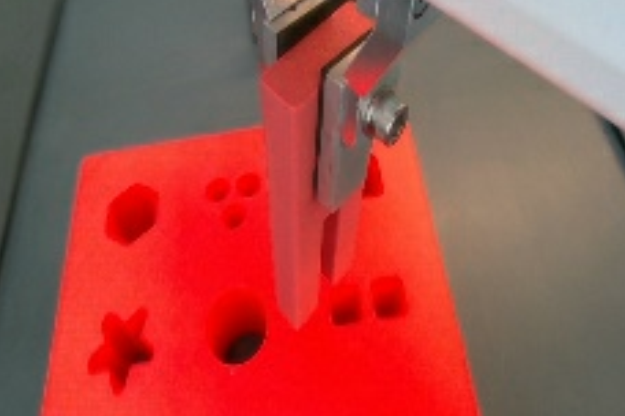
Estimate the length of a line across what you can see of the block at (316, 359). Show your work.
Physical size: about 22.9 cm
Endpoints: (50, 359), (464, 359)
Size in the image = 464 - 50 = 414 px
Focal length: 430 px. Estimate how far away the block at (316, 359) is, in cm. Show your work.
Depth = focal length * physical size / size in the image = 430 * 22.9 / 414 = 23.8 cm
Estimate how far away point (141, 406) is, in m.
0.23
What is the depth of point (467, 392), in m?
0.22
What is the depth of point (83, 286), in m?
0.26
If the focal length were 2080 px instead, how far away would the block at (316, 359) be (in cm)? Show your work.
Depth = focal length * physical size / size in the image = 2080 * 22.9 / 414 = 115.1 cm
